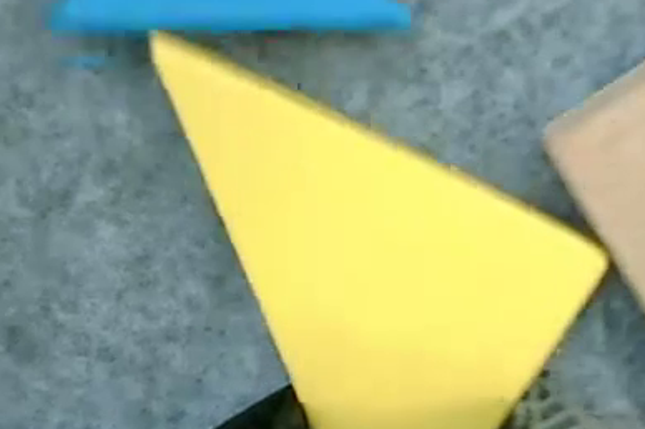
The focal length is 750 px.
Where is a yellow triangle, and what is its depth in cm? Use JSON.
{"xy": [386, 288], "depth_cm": 10.8}
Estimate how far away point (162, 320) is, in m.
0.12
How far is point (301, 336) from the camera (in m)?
0.11
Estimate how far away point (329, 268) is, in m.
0.11
